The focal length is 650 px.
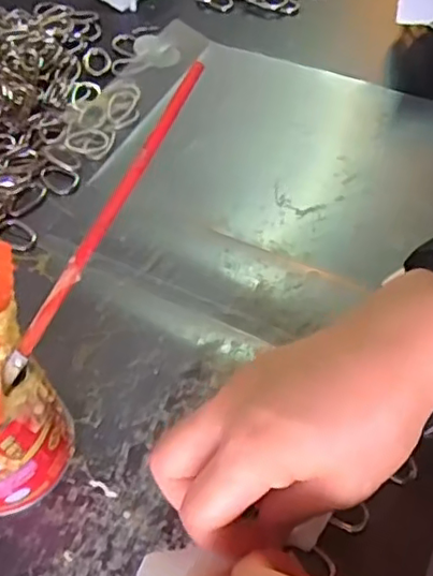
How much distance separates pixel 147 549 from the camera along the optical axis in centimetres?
28.3

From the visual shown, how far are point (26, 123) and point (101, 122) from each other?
52mm

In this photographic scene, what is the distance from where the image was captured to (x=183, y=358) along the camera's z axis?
332mm

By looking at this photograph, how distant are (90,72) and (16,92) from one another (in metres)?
0.061

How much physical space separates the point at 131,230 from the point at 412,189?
17.4 cm

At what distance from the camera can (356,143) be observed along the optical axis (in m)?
0.417

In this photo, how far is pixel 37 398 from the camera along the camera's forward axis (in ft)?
0.867

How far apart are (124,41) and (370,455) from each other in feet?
1.297

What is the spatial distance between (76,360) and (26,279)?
66mm

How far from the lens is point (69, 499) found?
11.80 inches

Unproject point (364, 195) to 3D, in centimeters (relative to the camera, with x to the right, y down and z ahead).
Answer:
(9.0, -5.6, 39.2)

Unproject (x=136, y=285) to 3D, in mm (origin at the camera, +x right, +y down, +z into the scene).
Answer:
(-45, -1, 365)

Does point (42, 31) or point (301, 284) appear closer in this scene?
point (301, 284)

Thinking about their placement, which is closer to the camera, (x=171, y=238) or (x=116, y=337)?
(x=116, y=337)

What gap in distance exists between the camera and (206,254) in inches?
14.77

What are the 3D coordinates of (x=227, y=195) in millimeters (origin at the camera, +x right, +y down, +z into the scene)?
(7, -57, 401)

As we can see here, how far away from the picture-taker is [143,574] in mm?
270

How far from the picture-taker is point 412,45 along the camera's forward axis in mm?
481

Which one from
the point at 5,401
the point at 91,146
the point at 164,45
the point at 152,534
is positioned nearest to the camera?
the point at 5,401

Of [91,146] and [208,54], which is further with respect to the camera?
[208,54]

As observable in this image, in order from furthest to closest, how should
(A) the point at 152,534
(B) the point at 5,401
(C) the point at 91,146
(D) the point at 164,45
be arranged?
1. (D) the point at 164,45
2. (C) the point at 91,146
3. (A) the point at 152,534
4. (B) the point at 5,401

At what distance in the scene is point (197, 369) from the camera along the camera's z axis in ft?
1.077

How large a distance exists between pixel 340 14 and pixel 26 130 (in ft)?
0.890
